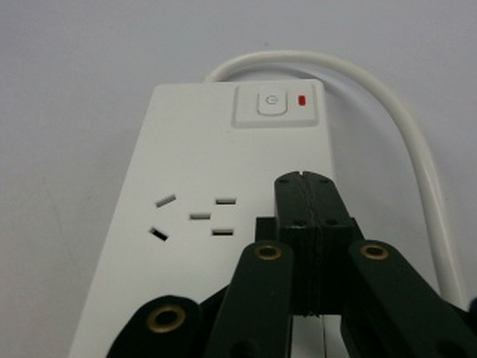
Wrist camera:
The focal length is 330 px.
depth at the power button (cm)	15
